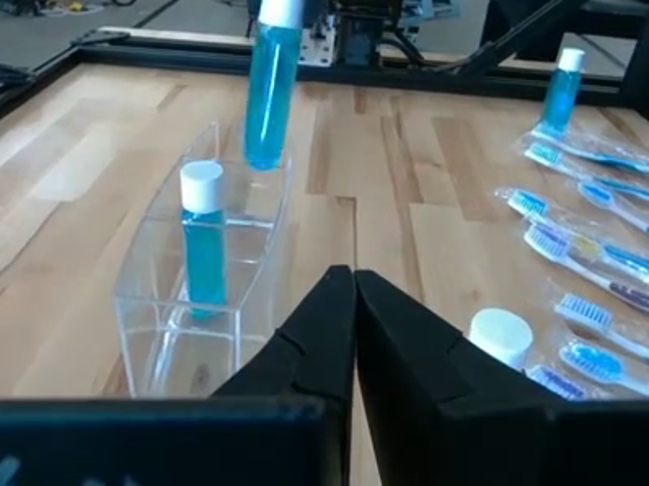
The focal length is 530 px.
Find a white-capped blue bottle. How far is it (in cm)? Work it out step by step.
Pixel: (279, 22)
Endpoints: (249, 71), (295, 78)
Span in pixels = sqrt((295 - 249)^2 + (78 - 71)^2) = 47 px
Physical span: about 2.2 cm
Depth = focal length * physical span / span in pixels = 530 * 2.2 / 47 = 24.8 cm
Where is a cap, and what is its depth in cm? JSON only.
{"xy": [501, 331], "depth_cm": 20.3}
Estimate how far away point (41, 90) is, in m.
0.62
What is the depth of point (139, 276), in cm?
35.6
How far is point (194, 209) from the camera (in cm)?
27.3
